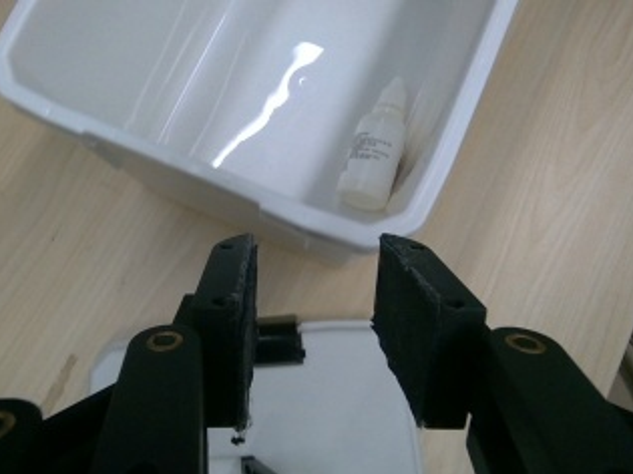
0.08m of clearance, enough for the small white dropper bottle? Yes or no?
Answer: Yes.
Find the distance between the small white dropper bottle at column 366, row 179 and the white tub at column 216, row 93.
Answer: About 0.122m.
